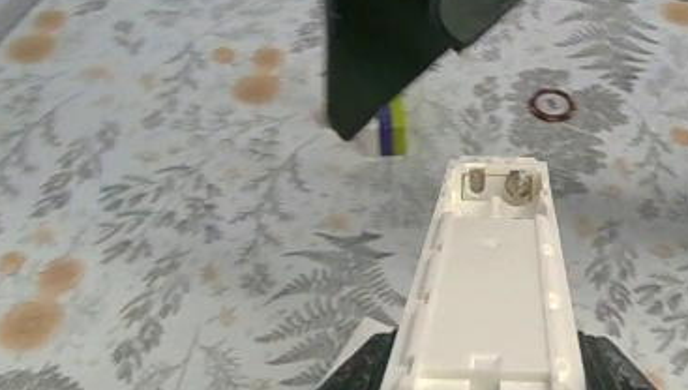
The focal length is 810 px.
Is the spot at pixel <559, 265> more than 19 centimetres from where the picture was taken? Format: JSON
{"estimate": false}
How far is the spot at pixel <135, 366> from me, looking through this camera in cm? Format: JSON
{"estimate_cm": 55.0}
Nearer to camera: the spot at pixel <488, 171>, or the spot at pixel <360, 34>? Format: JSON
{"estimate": "spot at pixel <488, 171>"}
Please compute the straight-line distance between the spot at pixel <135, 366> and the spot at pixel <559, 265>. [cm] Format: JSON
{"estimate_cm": 45.0}
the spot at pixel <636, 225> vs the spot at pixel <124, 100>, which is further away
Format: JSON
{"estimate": "spot at pixel <124, 100>"}
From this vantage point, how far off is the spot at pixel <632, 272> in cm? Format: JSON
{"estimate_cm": 56.2}
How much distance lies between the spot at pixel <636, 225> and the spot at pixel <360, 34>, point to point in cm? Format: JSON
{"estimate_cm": 36.1}
